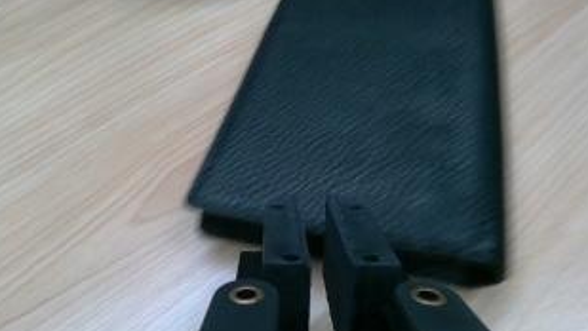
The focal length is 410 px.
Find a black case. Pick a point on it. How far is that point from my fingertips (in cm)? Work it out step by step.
Where the fingertips would meet: at (307, 235), depth ≈ 11.4 cm
Black case: at (362, 118), depth ≈ 15.8 cm
Forward = object depth − fingertip depth = 15.8 − 11.4 = 4.4 cm
Right of the fingertips ≈ 2.5 cm
Down from the fingertips ≈ -4.1 cm
Distance = √(forward² + right² + down²) = √(4.4² + 2.5² + (-4.1)²) = 6.5 cm
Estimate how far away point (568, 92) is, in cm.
16.8
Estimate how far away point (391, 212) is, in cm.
12.1
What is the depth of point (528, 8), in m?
0.20
